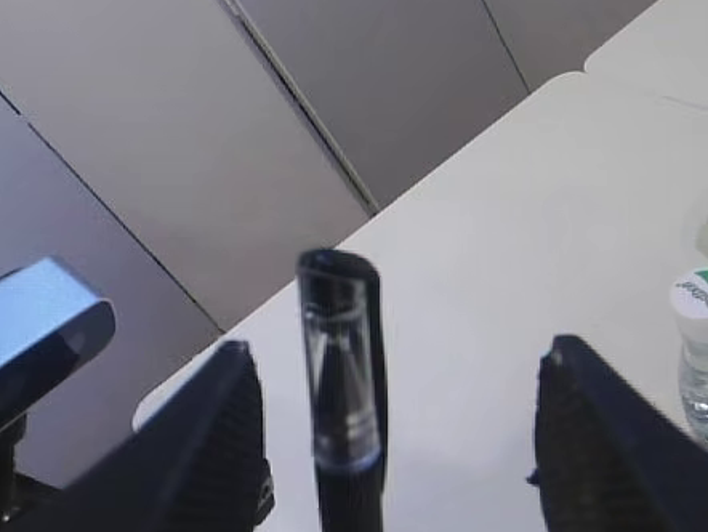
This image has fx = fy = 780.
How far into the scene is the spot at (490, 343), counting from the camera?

646 mm.

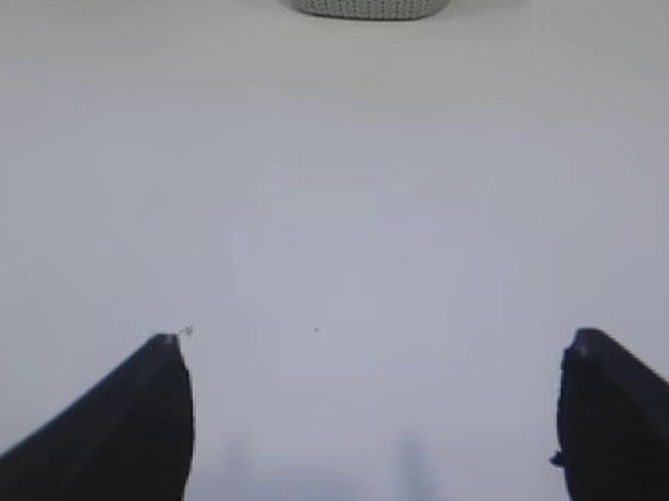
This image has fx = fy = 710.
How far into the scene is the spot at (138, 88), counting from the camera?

480 mm.

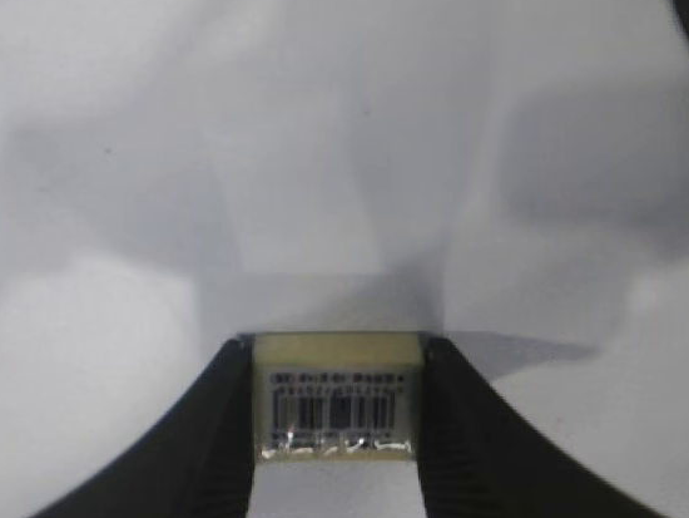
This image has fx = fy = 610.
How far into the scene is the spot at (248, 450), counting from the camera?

109 mm.

